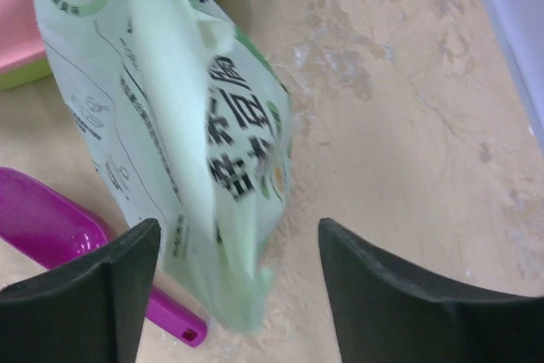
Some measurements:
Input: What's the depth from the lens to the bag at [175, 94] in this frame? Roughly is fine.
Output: 11 cm
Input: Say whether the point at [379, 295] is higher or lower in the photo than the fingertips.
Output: lower
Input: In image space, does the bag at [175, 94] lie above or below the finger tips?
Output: above
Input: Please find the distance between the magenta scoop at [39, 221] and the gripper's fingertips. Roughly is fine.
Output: 22 cm
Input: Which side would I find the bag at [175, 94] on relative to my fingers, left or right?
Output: left
